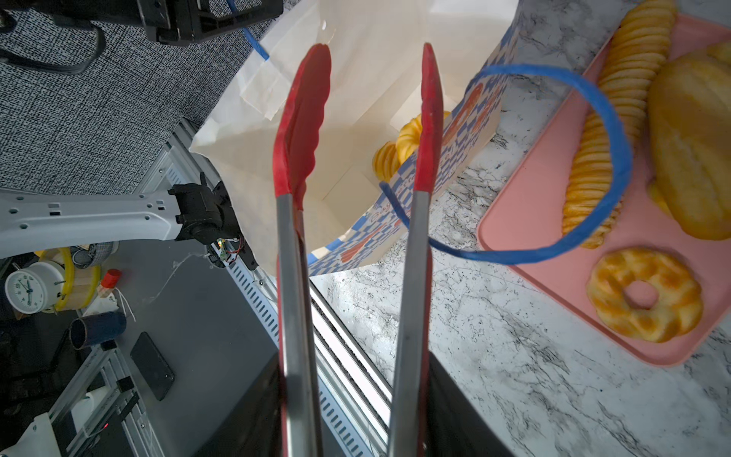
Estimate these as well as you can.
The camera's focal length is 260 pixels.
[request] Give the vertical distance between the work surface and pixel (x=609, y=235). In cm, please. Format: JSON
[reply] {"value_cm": 0.0}
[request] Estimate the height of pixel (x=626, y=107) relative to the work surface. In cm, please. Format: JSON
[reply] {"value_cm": 3.7}
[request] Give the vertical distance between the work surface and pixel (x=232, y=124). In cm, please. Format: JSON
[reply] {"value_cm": 25.1}
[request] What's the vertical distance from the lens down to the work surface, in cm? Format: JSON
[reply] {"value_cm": 43.9}
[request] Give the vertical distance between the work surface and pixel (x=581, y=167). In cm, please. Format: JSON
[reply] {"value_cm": 2.5}
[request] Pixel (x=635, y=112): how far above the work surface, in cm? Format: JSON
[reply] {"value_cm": 3.7}
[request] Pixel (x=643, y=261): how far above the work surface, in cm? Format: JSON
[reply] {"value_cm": 2.8}
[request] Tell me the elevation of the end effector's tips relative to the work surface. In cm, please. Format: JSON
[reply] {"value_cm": 34.5}
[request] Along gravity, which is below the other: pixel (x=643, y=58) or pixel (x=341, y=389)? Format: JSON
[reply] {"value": "pixel (x=341, y=389)"}
